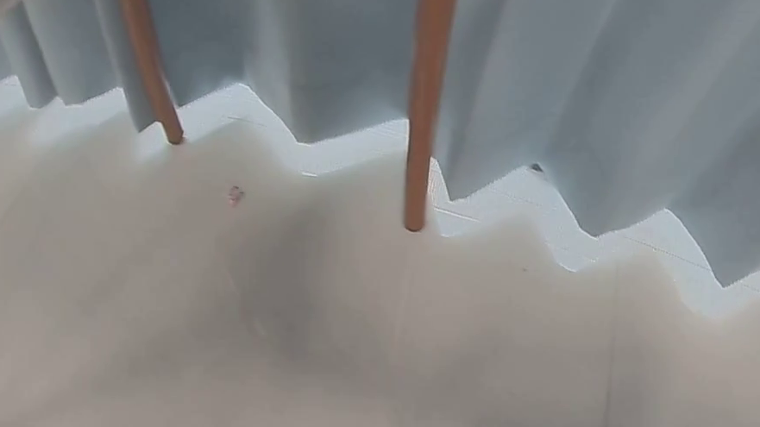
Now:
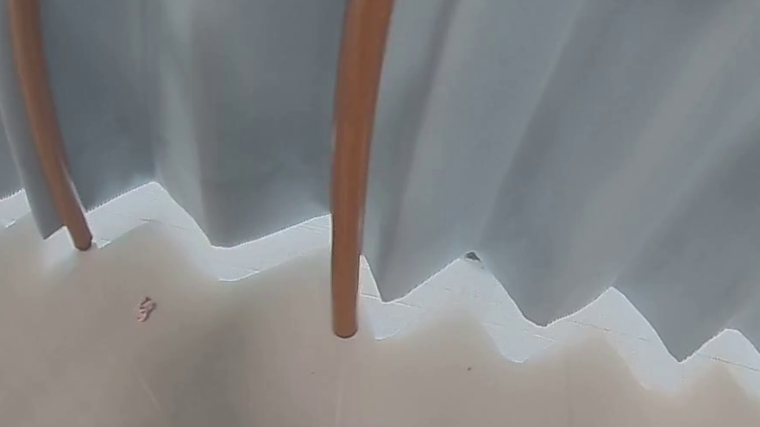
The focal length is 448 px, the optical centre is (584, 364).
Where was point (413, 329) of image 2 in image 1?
[476, 230]
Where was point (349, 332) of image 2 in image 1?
[418, 227]
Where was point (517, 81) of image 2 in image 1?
[584, 6]
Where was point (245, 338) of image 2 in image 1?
[323, 227]
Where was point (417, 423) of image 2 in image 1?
[471, 312]
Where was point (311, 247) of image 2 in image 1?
[386, 149]
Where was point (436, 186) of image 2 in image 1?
[504, 99]
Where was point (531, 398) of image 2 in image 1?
[578, 303]
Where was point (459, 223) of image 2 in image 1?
[524, 135]
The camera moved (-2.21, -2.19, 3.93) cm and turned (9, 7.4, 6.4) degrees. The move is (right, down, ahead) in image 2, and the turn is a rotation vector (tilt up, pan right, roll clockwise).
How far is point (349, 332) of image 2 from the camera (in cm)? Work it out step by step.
Match in image 1: (418, 227)
Lens distortion: too large to triangulate
Depth ≈ 43.5 cm
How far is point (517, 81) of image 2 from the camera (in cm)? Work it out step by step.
Match in image 1: (584, 6)
Lens distortion: too large to triangulate
Depth ≈ 32.3 cm
